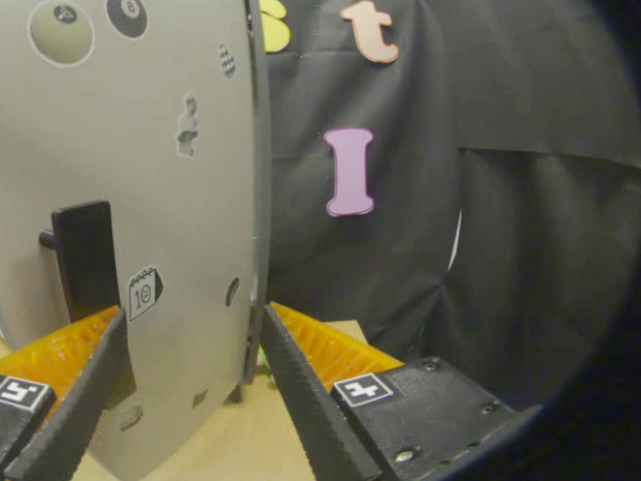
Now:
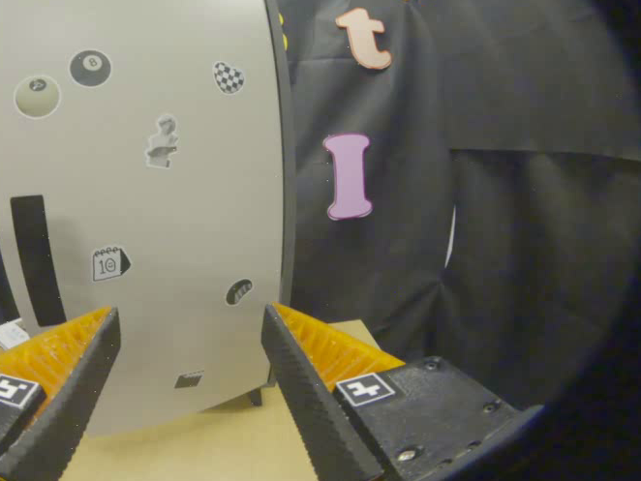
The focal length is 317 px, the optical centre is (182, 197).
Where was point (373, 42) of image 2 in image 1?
[379, 34]
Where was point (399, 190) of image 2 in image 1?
[403, 188]
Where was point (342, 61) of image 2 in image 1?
[346, 54]
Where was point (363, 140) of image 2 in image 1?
[366, 135]
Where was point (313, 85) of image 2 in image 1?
[315, 78]
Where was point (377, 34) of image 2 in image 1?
[383, 27]
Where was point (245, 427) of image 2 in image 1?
[221, 424]
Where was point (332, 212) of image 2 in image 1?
[331, 208]
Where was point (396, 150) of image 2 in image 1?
[401, 147]
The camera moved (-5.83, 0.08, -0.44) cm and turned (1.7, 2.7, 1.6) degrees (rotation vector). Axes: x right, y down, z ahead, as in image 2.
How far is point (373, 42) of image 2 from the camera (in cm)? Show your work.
Match in image 1: (379, 34)
Lens distortion: too large to triangulate
Depth by eye ≈ 83.9 cm
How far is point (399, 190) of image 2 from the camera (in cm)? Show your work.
Match in image 1: (403, 188)
Lens distortion: too large to triangulate
Depth by eye ≈ 90.7 cm
